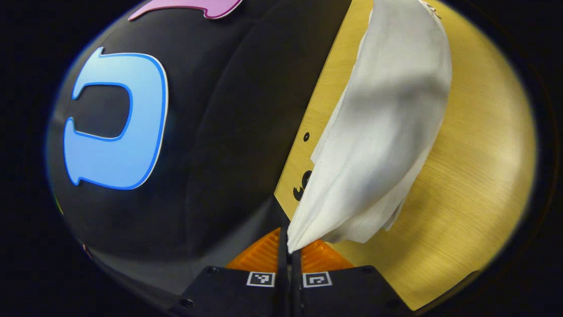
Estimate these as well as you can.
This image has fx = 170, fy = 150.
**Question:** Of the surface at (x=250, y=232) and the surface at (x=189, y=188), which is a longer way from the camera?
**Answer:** The surface at (x=250, y=232).

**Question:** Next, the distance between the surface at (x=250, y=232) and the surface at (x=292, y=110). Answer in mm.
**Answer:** ~449 millimeters

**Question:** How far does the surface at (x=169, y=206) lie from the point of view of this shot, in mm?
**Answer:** The depth is 311 millimeters.

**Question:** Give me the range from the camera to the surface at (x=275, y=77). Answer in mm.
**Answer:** 332 millimeters, roughly.

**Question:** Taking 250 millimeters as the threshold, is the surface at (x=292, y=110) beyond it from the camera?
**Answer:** Yes

